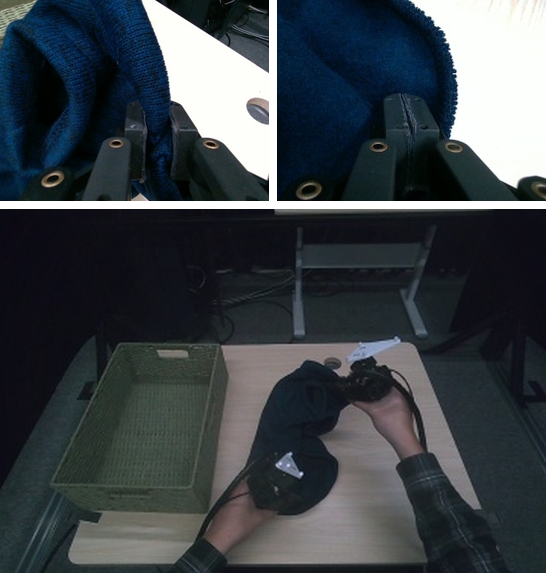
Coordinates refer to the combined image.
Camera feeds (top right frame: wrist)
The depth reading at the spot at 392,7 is eleven centimetres.
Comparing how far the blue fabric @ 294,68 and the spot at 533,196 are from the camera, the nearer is the spot at 533,196.
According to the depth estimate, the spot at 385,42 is eleven centimetres from the camera.
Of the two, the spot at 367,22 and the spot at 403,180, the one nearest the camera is the spot at 403,180.
